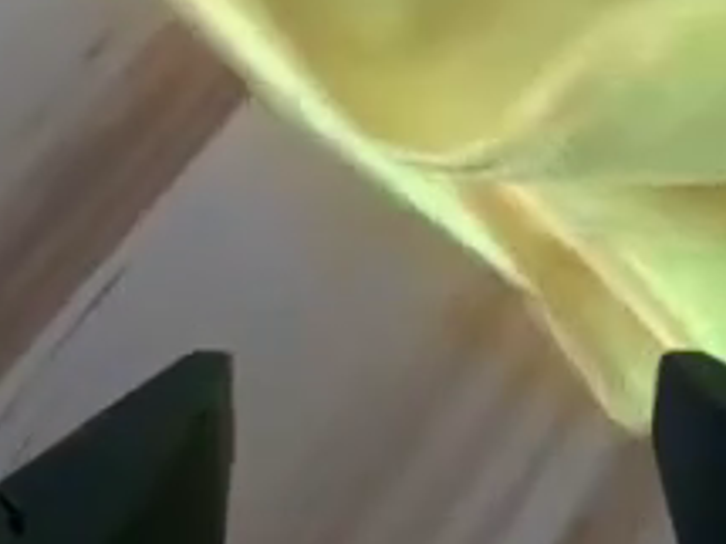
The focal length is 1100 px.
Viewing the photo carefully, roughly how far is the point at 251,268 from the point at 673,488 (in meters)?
0.092

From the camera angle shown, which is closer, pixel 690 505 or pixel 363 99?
pixel 690 505

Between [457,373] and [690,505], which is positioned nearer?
[690,505]

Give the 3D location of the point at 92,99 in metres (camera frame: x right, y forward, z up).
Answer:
(-0.044, 0.176, 0.028)

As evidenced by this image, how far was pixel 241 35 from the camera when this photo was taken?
17.1 cm

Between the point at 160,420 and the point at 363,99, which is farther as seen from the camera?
the point at 363,99

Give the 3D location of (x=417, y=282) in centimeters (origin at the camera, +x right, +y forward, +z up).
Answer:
(0.9, 18.6, -0.2)

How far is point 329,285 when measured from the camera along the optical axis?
0.182 m

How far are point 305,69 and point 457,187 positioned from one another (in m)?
0.031

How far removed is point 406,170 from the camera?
6.95 inches

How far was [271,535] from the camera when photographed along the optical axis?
17.4 centimetres

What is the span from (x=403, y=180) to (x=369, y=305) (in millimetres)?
22

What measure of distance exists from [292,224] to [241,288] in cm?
1.4

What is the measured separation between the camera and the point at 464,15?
181mm

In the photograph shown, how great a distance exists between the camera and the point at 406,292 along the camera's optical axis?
186 millimetres

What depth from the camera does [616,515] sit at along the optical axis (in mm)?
190

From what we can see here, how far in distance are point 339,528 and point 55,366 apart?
5.1 cm

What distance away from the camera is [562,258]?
0.179 m

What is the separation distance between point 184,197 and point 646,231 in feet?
0.248

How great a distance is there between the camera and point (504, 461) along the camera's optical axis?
18.6 cm

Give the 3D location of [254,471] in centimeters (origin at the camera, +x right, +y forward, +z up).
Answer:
(-1.7, 17.5, -3.1)
